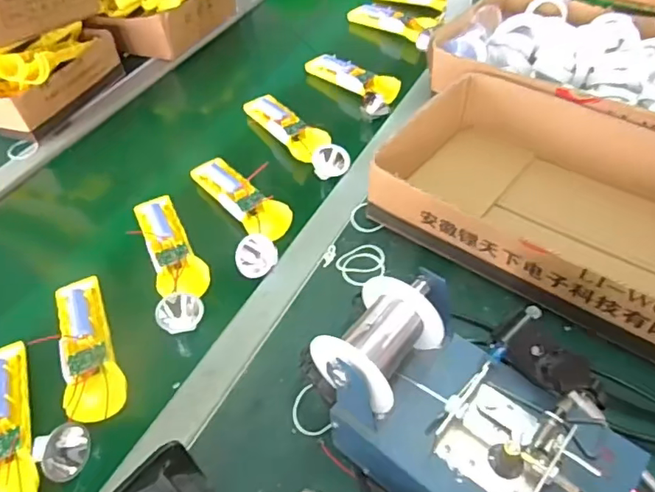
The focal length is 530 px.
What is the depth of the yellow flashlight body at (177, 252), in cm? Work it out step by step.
Endpoints: (166, 195), (195, 296)
Actual span ≈ 11.5 cm
Apparent span = sqrt((195 - 166)^2 + (296 - 195)^2) = 105 px
Depth = focal length * actual span / apparent span = 530 * 11.5 / 105 = 58.0 cm
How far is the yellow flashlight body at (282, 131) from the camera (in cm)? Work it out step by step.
Endpoints: (245, 102), (311, 162)
Actual span ≈ 12.0 cm
Apparent span = sqrt((311 - 245)^2 + (162 - 102)^2) = 89 px
Depth = focal length * actual span / apparent span = 530 * 12.0 / 89 = 71.5 cm
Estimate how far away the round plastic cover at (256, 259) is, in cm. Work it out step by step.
Endpoints: (256, 233), (256, 278)
Actual span ≈ 4.7 cm
Apparent span = 278 - 233 = 45 px
Depth = focal length * actual span / apparent span = 530 * 4.7 / 45 = 55.4 cm
